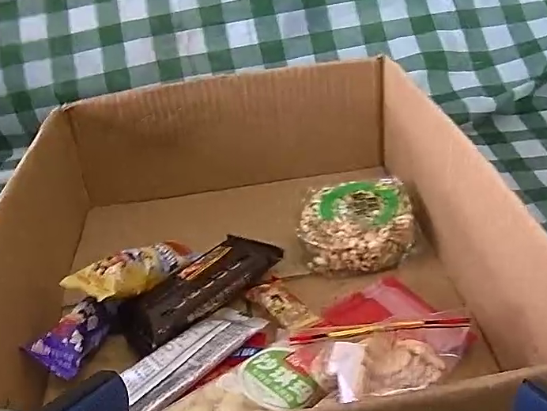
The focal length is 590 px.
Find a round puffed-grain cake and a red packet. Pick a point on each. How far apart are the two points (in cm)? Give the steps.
Round puffed-grain cake: at (359, 224), depth ≈ 40.6 cm
Red packet: at (390, 303), depth ≈ 35.9 cm
Gap in the image plane ≈ 5.2 cm
Depth gap = 40.6 - 35.9 = 4.7 cm
Total distance = √(gap in the image plane² + depth gap²) = √(5.2² + 4.7²) = 7.0 cm
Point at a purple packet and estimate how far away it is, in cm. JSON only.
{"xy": [70, 343], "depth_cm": 32.0}
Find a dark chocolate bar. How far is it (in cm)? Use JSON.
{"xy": [201, 295], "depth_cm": 36.7}
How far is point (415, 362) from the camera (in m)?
0.264
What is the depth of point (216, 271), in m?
0.388
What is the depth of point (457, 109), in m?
0.631
